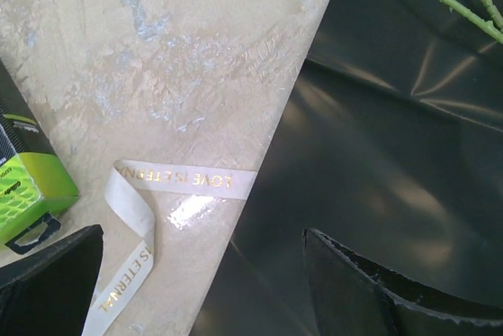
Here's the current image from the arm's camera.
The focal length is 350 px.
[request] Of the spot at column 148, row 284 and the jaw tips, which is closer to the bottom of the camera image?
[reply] The spot at column 148, row 284
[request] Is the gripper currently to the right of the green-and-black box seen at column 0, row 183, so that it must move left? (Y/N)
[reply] Y
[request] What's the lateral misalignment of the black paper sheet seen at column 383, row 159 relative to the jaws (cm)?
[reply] 13.8 cm right
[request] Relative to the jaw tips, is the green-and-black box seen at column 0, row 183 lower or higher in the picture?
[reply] Higher
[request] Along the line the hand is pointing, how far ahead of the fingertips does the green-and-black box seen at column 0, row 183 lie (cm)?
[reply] Approx. 10.6 cm
